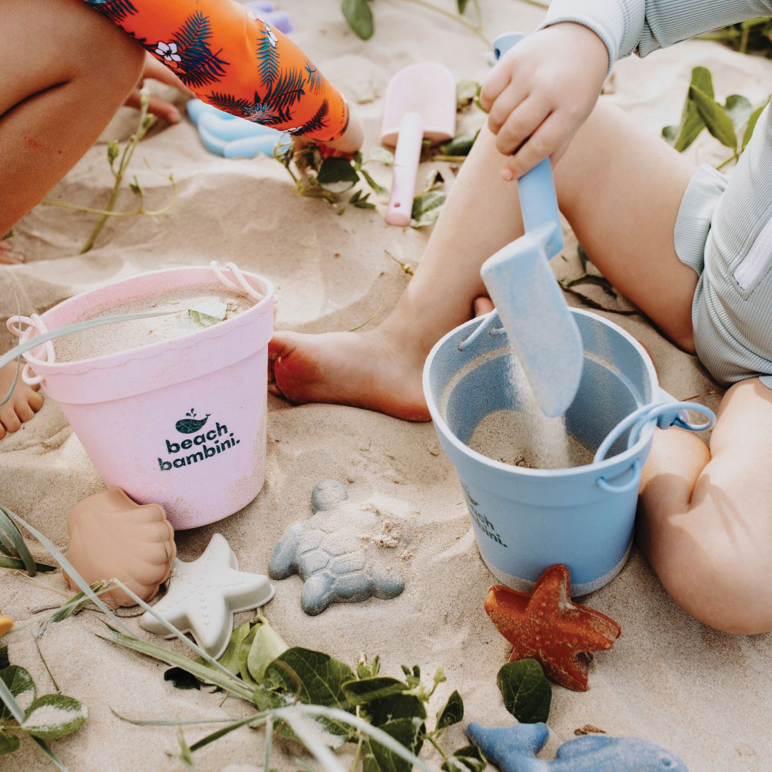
Could a parallel gripper set to 220 mm close around the blue bucket at [552, 496]? Format: JSON
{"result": true}
Could a parallel gripper set to 130 mm close around the pink shovel at [413, 123]? Format: JSON
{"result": true}
Could a parallel gripper set to 200 mm close around the pink bucket at [163, 397]? Format: JSON
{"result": true}
How long is the blue shovel at [535, 289] in reality (millimeters)? Format: JSON
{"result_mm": 188}
Measure the pink bucket at [163, 397] to the pink shovel at [413, 123], straight line. (in millimeters) Format: JSON
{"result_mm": 451}
What's the camera depth reading for the blue bucket at [552, 496] (millimeters)? Format: JSON
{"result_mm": 559}
